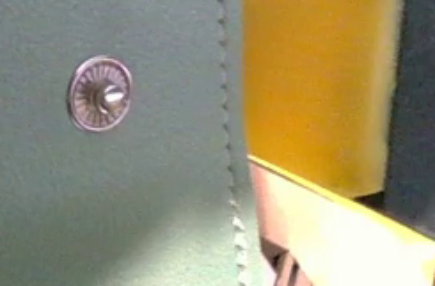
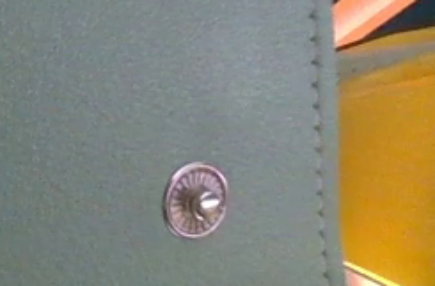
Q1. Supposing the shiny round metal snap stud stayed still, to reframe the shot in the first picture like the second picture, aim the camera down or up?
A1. up

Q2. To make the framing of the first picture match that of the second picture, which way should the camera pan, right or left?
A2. left

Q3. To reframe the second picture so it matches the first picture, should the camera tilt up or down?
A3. down

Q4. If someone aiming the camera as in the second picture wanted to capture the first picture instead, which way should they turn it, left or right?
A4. right

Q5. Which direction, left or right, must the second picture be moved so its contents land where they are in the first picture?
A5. left

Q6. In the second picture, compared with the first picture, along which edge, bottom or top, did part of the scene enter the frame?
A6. top

